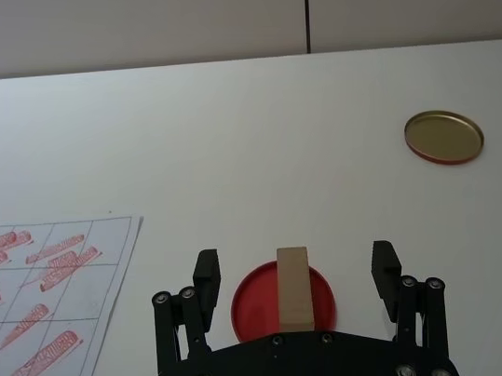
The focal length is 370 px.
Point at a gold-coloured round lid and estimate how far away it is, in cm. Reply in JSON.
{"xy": [443, 135], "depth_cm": 31.4}
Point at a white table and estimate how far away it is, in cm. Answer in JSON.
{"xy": [221, 142], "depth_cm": 33.8}
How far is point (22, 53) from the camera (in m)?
0.424
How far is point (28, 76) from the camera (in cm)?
44.7
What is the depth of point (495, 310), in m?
0.216
